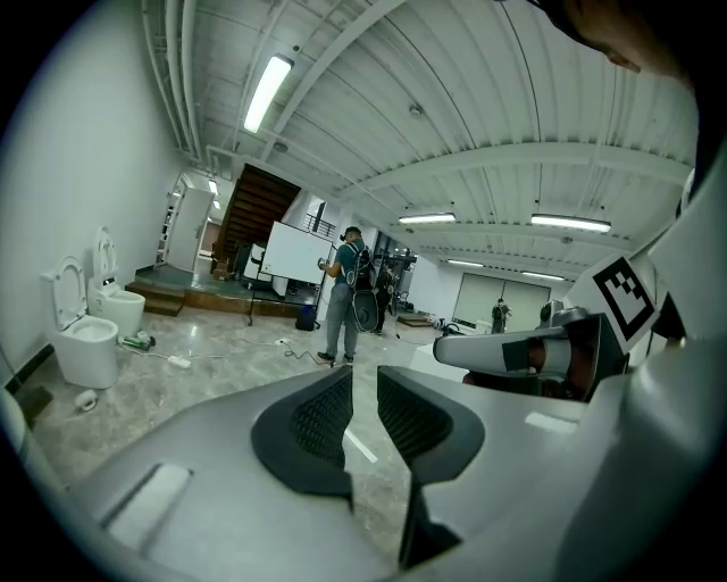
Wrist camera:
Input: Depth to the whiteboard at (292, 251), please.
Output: I'd estimate 269.1 cm.
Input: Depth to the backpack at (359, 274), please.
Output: I'd estimate 185.2 cm.
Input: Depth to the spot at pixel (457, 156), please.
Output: I'd estimate 154.3 cm.
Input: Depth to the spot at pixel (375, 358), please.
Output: I'd estimate 246.8 cm.
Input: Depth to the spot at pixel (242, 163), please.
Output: I'd estimate 219.6 cm.
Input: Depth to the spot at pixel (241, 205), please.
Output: I'd estimate 306.8 cm.
